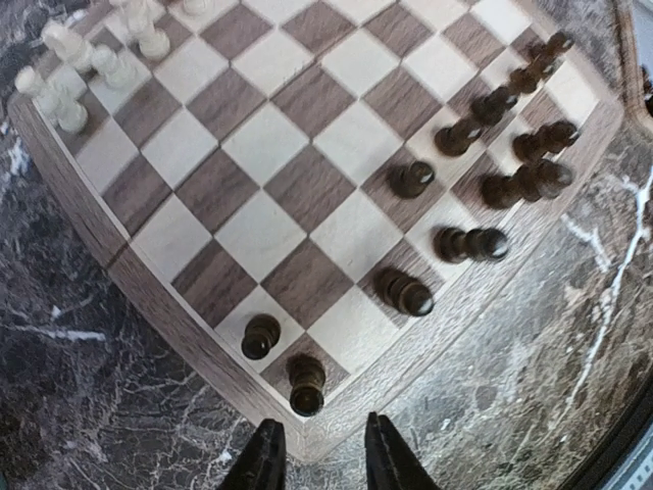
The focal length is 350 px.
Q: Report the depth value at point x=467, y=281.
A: That's 155 millimetres.
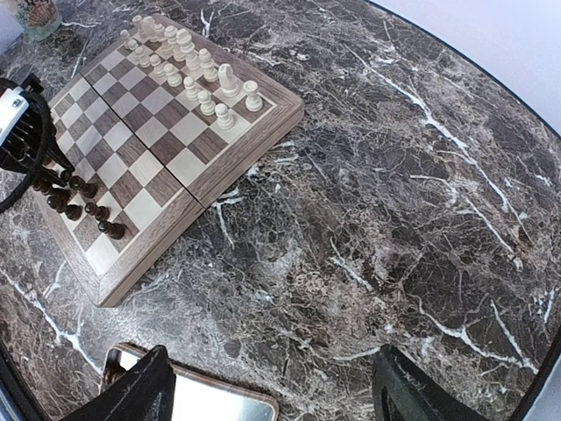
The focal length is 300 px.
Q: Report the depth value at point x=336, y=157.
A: That's 293 millimetres.
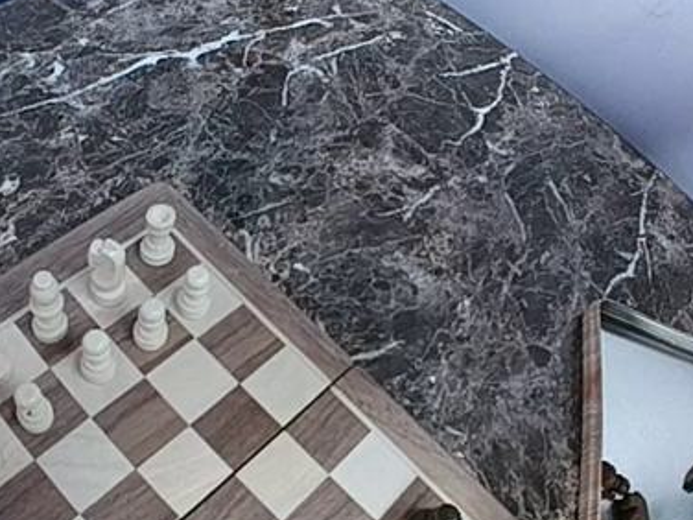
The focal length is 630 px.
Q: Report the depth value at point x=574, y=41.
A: That's 611 millimetres.
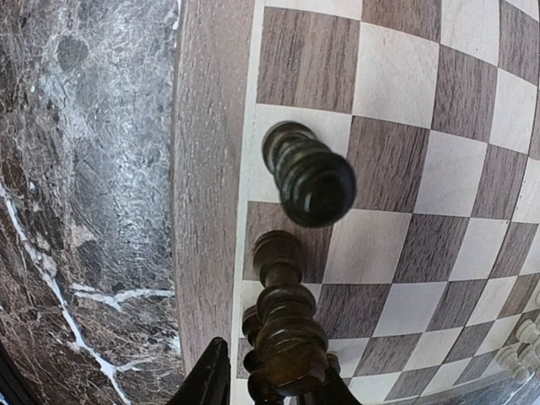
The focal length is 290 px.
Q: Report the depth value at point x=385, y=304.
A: That's 109 millimetres.
